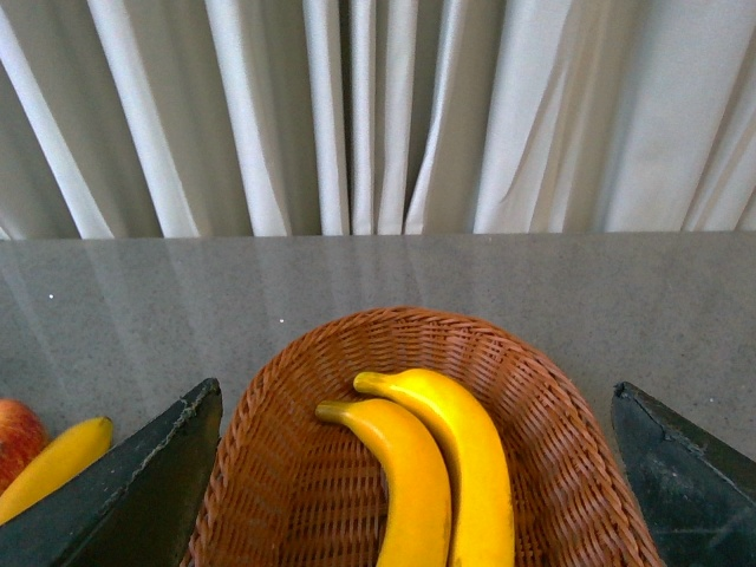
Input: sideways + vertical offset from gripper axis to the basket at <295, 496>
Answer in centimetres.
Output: left: 6.5 cm, then down: 21.4 cm
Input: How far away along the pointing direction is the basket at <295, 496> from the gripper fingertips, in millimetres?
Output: 130 mm
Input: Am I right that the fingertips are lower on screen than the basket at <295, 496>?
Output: no
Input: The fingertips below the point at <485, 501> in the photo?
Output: no
